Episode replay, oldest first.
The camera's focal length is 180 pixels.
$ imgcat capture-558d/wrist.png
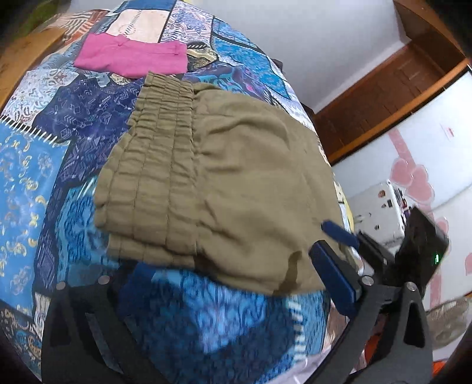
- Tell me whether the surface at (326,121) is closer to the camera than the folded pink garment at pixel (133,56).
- no
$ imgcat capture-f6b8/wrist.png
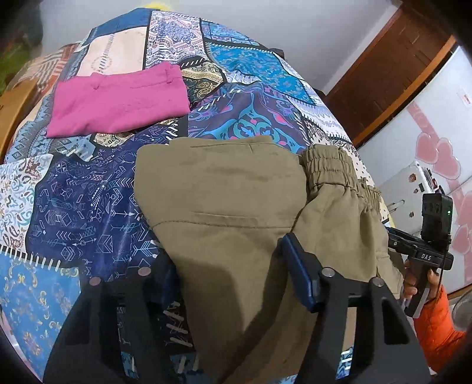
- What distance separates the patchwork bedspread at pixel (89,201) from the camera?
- 14.2 centimetres
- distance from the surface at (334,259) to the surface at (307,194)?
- 6.3 centimetres
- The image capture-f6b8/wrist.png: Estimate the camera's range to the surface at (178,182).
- 11.4 centimetres
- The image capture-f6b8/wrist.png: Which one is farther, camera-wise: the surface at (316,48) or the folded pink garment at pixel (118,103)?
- the surface at (316,48)
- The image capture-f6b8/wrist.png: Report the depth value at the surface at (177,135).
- 18.8 centimetres
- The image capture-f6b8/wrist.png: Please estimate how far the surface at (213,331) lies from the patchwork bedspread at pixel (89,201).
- 16.8 centimetres
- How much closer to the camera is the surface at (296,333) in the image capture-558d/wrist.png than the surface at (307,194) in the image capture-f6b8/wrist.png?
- 5.4 centimetres
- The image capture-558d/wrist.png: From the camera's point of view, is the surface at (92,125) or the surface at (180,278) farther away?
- the surface at (92,125)
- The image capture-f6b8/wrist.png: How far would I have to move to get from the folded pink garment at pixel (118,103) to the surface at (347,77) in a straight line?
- 245.0 centimetres
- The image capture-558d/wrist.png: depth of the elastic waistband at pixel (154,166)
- 9.5 centimetres
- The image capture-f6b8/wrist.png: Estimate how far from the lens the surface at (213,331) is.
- 8.4 centimetres
